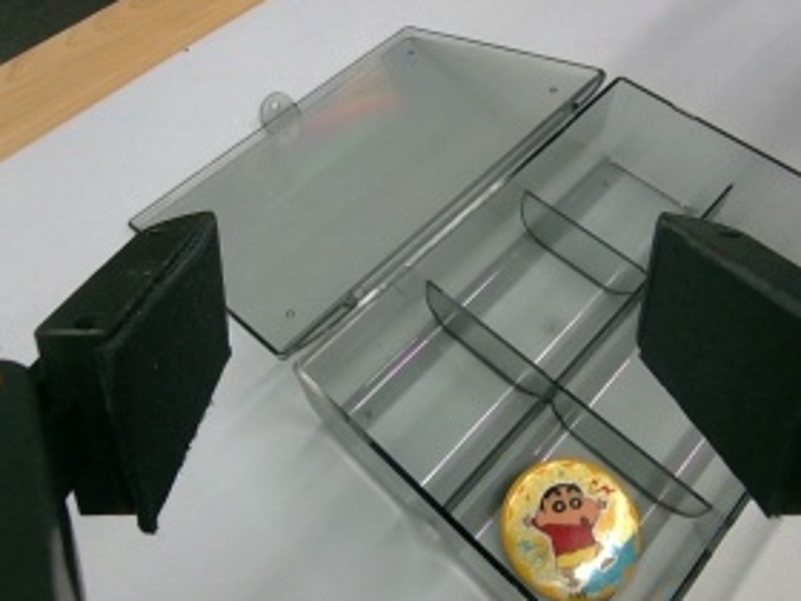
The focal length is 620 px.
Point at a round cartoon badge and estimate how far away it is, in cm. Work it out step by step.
Location: (573, 525)
Endpoints: (502, 530), (639, 530)
Apparent size = 639 - 502 = 137 px
Physical size ≈ 4.3 cm
Distance = focal length · physical size / apparent size = 620 · 4.3 / 137 = 19.5 cm
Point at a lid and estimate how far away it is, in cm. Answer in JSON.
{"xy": [364, 164], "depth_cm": 29.7}
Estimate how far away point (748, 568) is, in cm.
20.1
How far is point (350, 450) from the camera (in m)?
0.226
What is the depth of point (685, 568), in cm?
20.1
